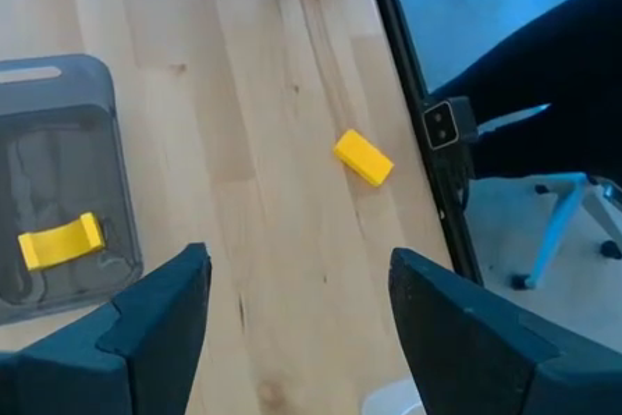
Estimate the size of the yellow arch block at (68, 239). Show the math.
True size: about 6.4 cm
Edge pixels: (22, 255), (99, 229)
Size in the image = sqrt((99 - 22)^2 + (255 - 229)^2) = 81 px
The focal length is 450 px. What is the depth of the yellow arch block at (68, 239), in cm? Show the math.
Distance from the camera = focal length * true size / size in the image = 450 * 6.4 / 81 = 35.6 cm
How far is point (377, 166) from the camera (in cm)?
48.4
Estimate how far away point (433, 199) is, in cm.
50.3
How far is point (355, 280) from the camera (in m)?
0.46
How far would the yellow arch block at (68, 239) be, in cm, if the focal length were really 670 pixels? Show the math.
Distance from the camera = focal length * true size / size in the image = 670 * 6.4 / 81 = 52.9 cm
